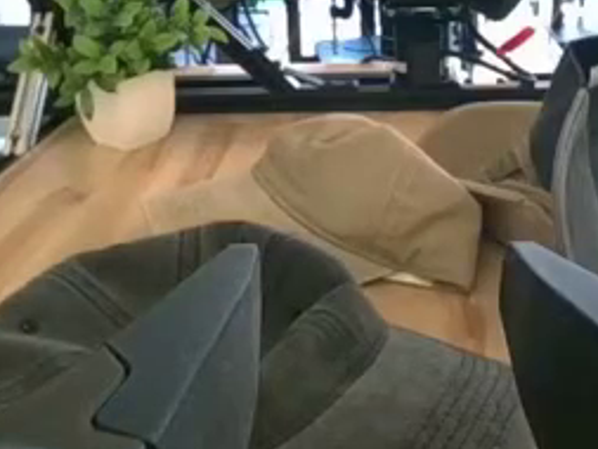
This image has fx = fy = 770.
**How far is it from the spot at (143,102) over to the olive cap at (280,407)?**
It comes to 42.7 cm.

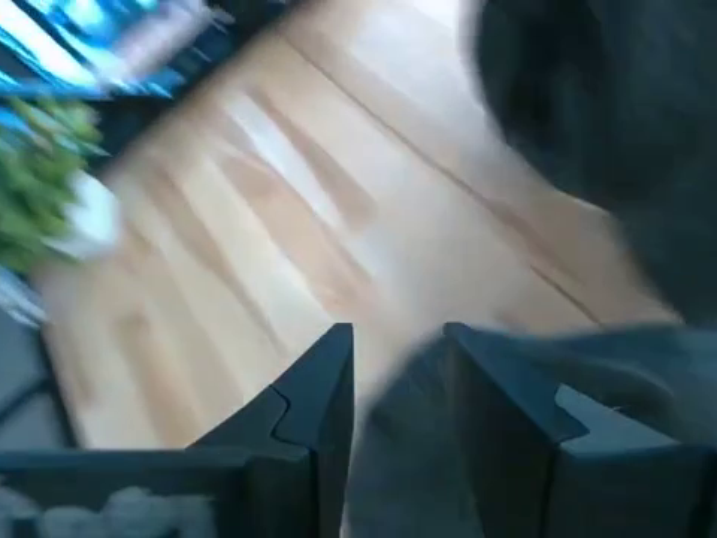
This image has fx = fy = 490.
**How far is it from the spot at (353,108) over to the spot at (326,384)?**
It comes to 41.7 cm.

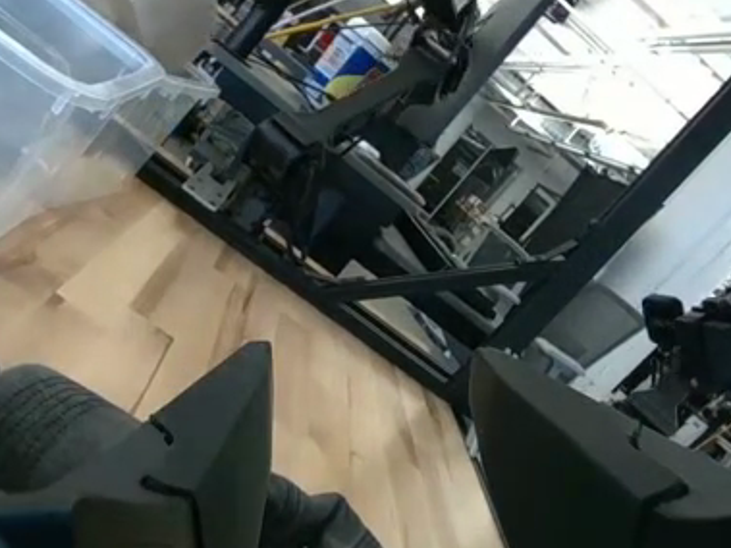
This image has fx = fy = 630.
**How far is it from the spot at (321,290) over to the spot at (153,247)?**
It comes to 22.4 cm.

